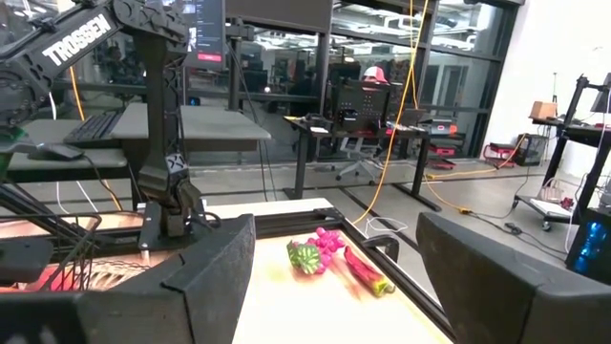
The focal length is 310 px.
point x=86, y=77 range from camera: 2.96 metres.
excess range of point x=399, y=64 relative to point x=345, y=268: 3.45 metres.
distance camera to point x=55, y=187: 2.38 metres.
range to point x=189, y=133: 0.93 metres.
